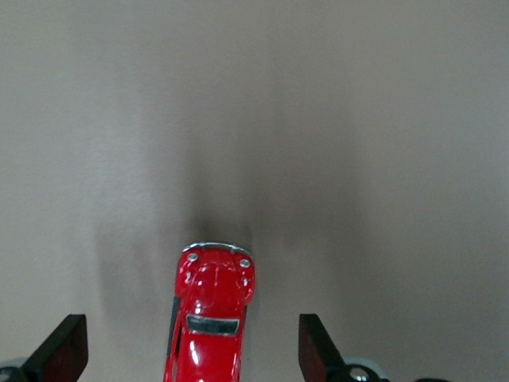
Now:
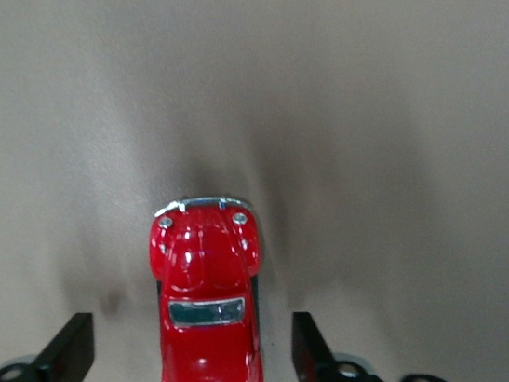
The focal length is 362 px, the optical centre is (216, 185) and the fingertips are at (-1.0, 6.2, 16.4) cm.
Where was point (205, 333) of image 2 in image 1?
[209, 341]
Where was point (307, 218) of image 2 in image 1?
[285, 264]
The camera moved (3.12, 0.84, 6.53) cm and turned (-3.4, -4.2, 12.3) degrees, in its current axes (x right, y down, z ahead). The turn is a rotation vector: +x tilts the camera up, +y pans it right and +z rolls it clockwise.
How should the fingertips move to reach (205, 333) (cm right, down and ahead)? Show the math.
Same point in image 1: (209, 341)
Lens distortion: small
Without the rotation = (209, 341) rotated by (3.4, 4.2, -12.3) degrees = (266, 312)
Disparity in x = 266 − 205 = 61 px
Pixels from centre = 266 − 216 = 50 px
Depth = (focal length × move right − pixels from centre × move ahead) ÷ disparity = (362 × 3.12 − 50 × 6.53) ÷ 61 = (1129.44 − 326.5) ÷ 61 = 802.94 ÷ 61 = 13.2 cm
Right of the camera = (x − centre x) × depth ÷ focal length = (205 − 216) × 13.2 ÷ 362 = -0.4 cm
Down from the camera = (y − centre y) × depth ÷ focal length = (333 − 185) × 13.2 ÷ 362 = 5.4 cm
Offset = (right, down, depth) − fingertips = (-0.4, 5.4, 13.2) − (-1.0, 6.2, 16.4) = (0.6, -0.8, -3.2) cm
Is that point where the fingertips would close? maybe
